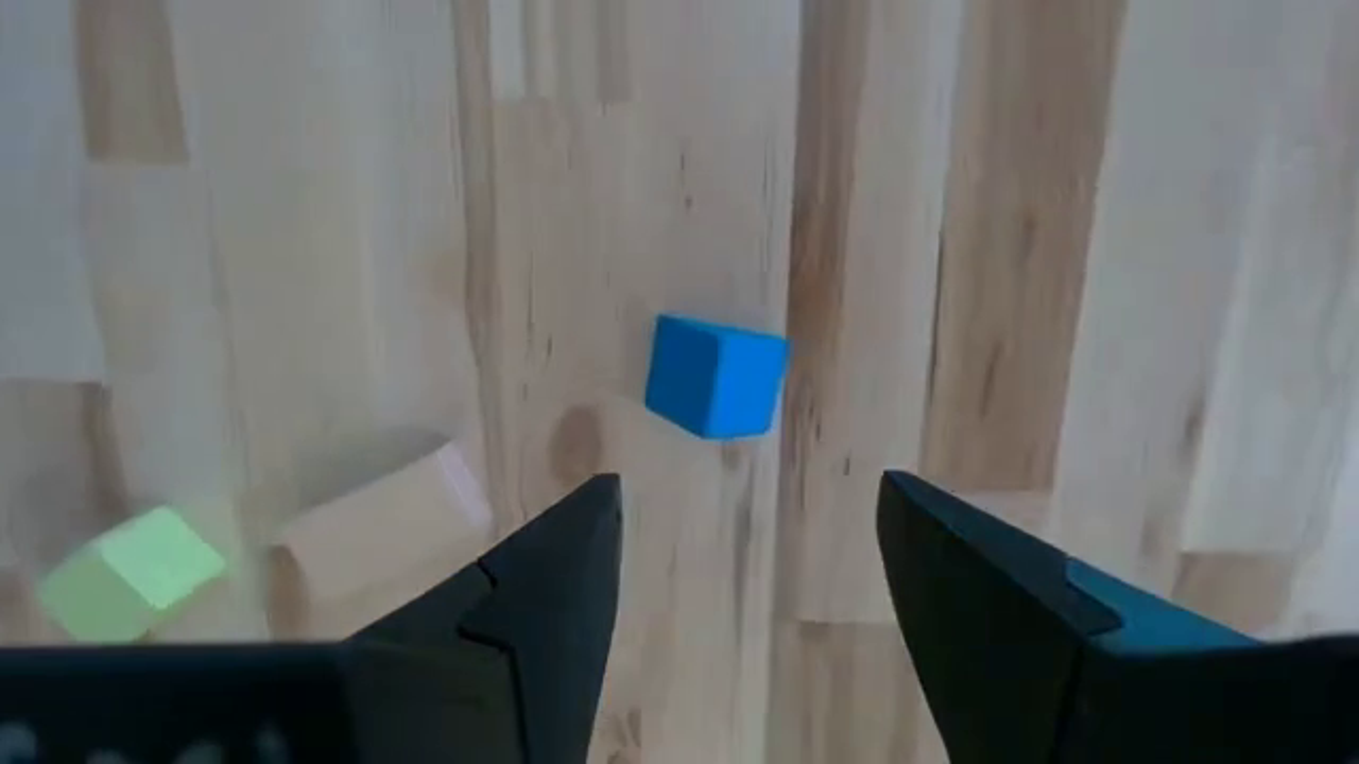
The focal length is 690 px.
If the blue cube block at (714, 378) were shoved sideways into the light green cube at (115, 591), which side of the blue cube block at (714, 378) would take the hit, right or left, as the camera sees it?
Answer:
left
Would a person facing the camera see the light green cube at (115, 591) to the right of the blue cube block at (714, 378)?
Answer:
yes
